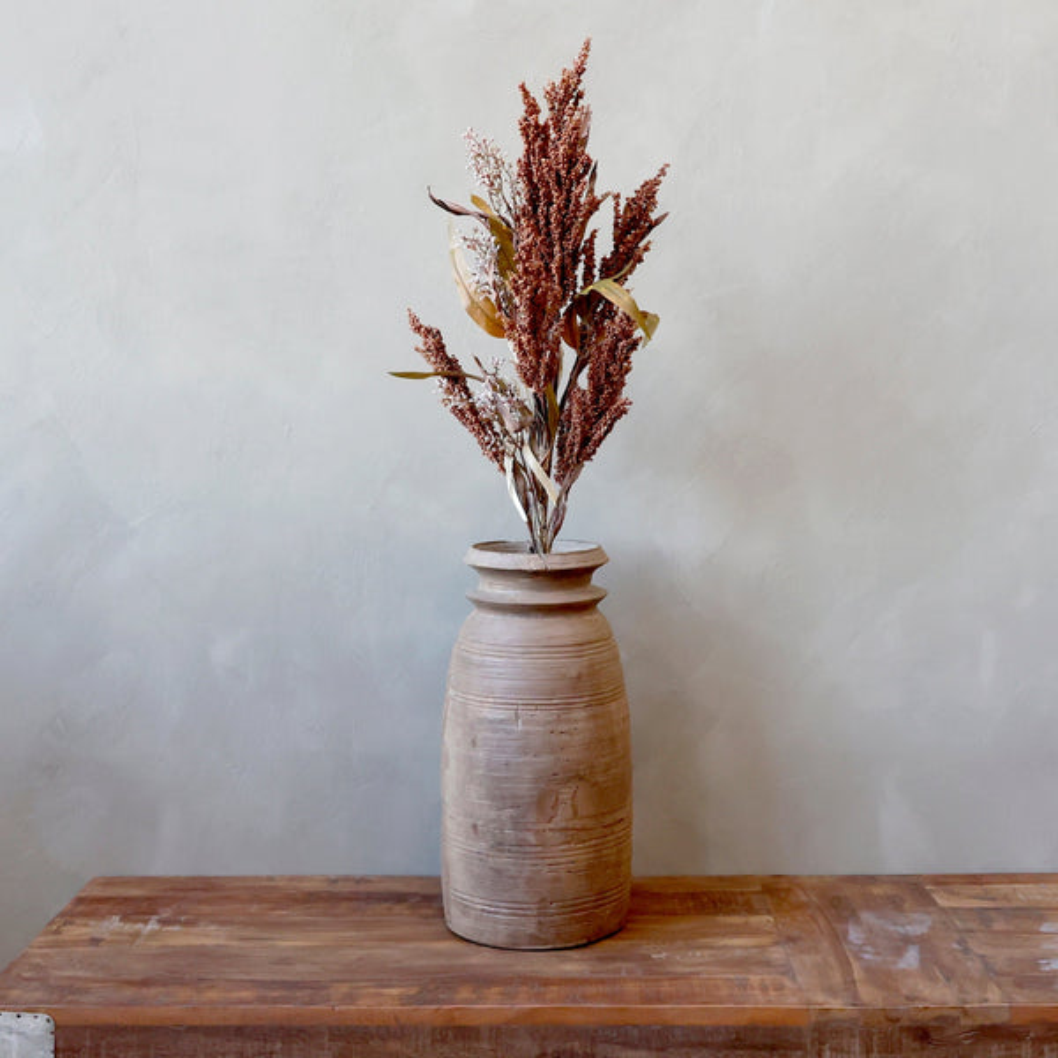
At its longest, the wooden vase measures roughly 0.38 m.
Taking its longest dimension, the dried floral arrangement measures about 0.50 m.
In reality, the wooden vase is 0.18 m wide.
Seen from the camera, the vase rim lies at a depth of 1.73 m.
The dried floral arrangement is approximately 0.24 m in width.
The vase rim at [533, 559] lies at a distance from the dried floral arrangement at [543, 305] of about 0.25 m.
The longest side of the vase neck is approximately 0.13 m.
